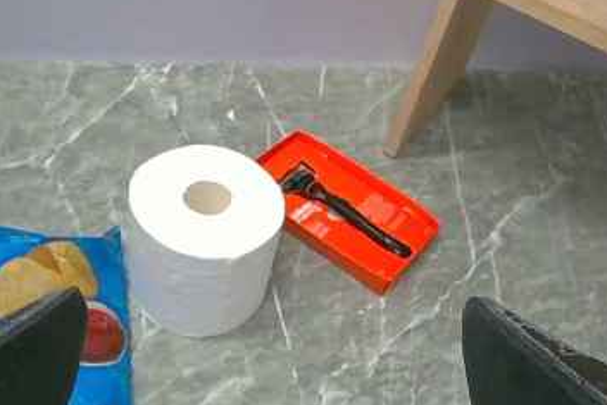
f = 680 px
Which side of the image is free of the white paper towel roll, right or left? right
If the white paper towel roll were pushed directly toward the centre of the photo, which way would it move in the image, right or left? right
